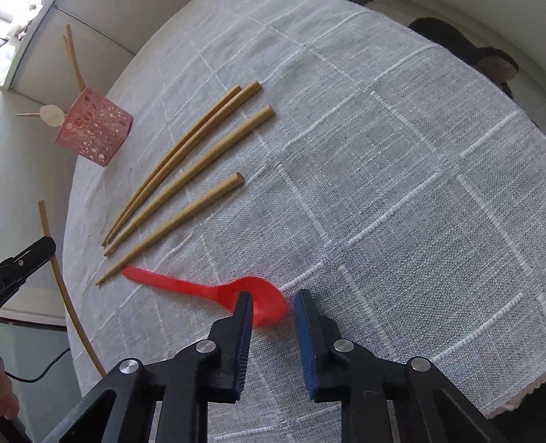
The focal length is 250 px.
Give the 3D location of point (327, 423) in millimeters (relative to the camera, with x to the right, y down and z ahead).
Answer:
(26, 96, 97)

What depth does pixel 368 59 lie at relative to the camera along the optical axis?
0.419 feet

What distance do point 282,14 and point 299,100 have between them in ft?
0.424

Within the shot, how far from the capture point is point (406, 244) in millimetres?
100

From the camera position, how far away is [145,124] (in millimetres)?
259

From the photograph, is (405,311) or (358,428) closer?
(358,428)

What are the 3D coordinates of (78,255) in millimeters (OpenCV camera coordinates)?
(-298, 40, 301)

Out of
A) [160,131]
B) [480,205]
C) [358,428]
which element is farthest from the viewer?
[160,131]

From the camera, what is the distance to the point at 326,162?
0.129 meters

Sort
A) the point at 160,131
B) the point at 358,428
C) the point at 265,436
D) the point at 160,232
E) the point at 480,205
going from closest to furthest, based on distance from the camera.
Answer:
1. the point at 358,428
2. the point at 480,205
3. the point at 265,436
4. the point at 160,232
5. the point at 160,131

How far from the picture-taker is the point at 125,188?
246 mm

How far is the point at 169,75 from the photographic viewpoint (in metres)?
0.279

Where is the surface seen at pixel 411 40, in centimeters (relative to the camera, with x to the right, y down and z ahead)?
(8.9, -12.4, 11.3)

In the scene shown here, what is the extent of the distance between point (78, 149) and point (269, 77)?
288mm

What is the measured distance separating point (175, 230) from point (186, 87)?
162 millimetres

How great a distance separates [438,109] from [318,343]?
0.124 m

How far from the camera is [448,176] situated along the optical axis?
9.5 cm

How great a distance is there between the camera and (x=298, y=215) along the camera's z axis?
0.432 ft

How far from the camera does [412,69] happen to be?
0.361 ft

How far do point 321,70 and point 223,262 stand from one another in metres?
0.142

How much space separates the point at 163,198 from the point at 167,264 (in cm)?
5.5

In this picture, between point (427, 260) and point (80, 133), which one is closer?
point (427, 260)

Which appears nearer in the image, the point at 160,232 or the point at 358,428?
the point at 358,428
